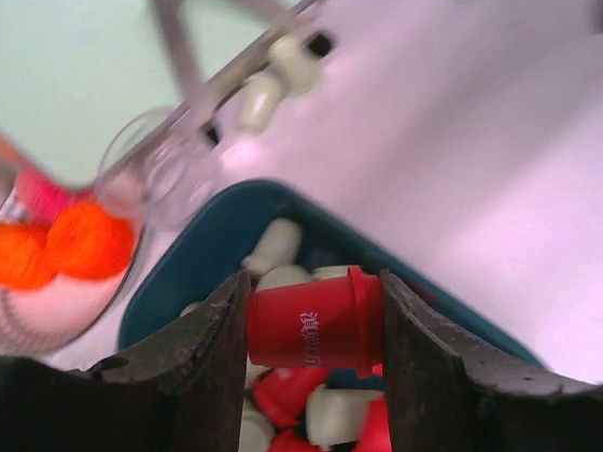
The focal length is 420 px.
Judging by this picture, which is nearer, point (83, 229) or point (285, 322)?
point (285, 322)

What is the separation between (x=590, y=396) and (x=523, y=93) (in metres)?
0.305

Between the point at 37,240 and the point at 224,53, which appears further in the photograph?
the point at 37,240

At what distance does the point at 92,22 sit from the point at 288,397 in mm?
301

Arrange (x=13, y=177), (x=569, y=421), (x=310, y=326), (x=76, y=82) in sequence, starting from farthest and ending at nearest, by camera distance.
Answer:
1. (x=13, y=177)
2. (x=76, y=82)
3. (x=310, y=326)
4. (x=569, y=421)

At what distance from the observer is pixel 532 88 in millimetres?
292

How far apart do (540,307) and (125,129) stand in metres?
0.329

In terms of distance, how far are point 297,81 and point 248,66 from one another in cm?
4.4

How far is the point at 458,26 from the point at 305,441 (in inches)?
12.68

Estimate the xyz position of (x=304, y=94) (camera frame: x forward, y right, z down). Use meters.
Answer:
(0.371, 0.002, -0.116)

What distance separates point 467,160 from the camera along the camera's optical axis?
0.956ft

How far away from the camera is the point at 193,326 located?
0.314 ft

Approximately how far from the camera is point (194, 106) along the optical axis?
35.2 centimetres

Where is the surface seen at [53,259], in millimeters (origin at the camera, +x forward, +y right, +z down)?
(334, -200, 27)

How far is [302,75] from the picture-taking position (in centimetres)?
35.3

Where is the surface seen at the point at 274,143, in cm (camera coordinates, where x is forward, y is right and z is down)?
(36.3, -2.4, -7.1)

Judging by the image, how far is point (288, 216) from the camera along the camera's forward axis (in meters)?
0.301

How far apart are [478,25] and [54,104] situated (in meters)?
0.337

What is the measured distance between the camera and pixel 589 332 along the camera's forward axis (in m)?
0.230

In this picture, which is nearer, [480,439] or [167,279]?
[480,439]

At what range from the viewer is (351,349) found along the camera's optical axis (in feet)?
0.416

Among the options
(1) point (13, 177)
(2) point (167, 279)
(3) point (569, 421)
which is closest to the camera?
(3) point (569, 421)

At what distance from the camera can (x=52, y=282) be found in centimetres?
39.1
